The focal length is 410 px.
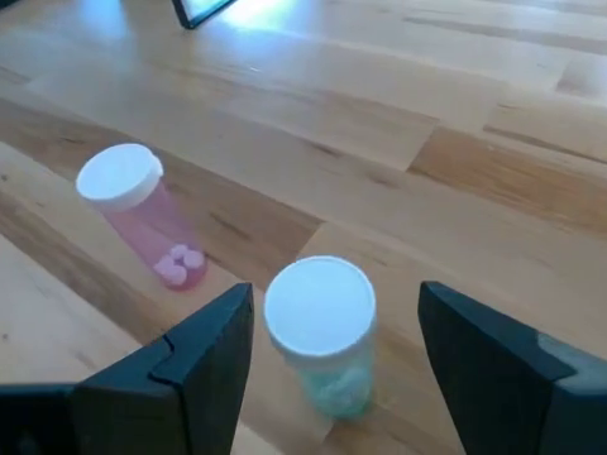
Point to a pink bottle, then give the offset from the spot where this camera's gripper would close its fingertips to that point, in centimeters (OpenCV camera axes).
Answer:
(146,219), offset (-6.5, -2.2, 3.2)

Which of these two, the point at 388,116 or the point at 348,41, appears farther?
the point at 348,41

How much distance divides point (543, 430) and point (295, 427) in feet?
0.31

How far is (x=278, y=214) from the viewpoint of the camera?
0.20 m

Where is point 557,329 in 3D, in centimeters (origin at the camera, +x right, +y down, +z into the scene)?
(9.1, 3.6, 14.5)

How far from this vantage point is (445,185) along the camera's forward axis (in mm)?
193

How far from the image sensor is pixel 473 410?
0.258 feet

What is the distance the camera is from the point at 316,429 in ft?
0.45

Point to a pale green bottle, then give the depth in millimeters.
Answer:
[328, 340], 90 millimeters

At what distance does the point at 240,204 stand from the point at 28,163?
0.488 feet

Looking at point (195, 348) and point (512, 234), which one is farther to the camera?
point (512, 234)

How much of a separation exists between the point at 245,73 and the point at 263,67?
0.043 ft

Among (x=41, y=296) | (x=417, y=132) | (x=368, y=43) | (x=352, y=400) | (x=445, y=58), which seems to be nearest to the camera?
(x=352, y=400)

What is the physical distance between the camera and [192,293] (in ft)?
0.58

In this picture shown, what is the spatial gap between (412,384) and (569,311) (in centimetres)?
6.5

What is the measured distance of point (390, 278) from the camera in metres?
0.17

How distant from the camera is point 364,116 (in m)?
0.23

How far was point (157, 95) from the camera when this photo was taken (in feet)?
0.91

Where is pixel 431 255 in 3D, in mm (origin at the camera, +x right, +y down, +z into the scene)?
(54, 12, 171)
